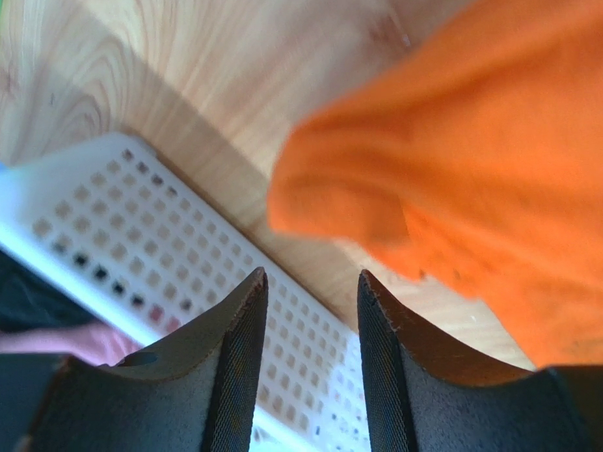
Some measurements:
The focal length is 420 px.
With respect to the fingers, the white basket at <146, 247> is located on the left.
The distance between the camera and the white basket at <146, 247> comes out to 21.7 cm.
